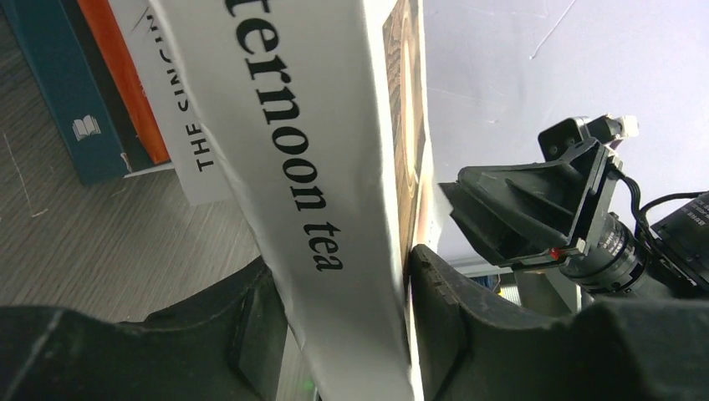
<question>What is the depth value of the spot at pixel <642, 26>? I need it in cm. A rough figure will do.</question>
<answer>About 39 centimetres</answer>
<question>Guess how far the spot at pixel <642, 65> is from the lens. I need it in cm. A rough figure will do.</question>
<answer>About 43 centimetres</answer>
<question>State how much farther from the camera the spot at pixel <218, 275> is than the spot at pixel <339, 372>. I need it in cm. A rough figure will do.</question>
<answer>About 18 centimetres</answer>
<question>Estimate how far from the lens the spot at pixel <308, 297> is. I need it in cm. A rough figure will do.</question>
<answer>About 10 centimetres</answer>
<question>In the actual world, the spot at pixel <642, 65> is how far from the spot at pixel <308, 297>? I need it in cm. A rough figure will do.</question>
<answer>About 52 centimetres</answer>
